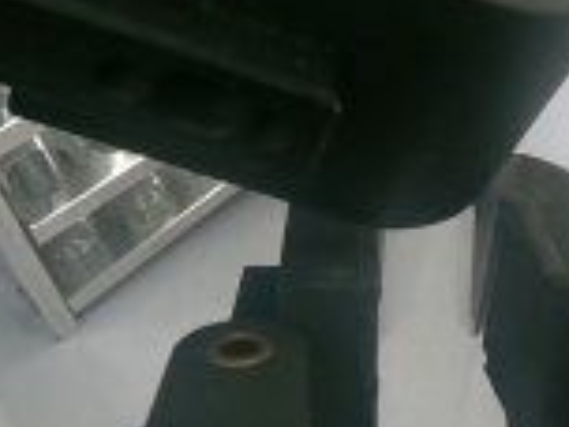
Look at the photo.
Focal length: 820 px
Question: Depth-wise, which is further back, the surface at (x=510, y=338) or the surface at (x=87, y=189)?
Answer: The surface at (x=87, y=189)

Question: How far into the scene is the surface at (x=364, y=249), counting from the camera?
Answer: 8.4 cm

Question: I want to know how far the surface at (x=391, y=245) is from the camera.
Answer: 9.0 cm

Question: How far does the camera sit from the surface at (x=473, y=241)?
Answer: 9.1 cm

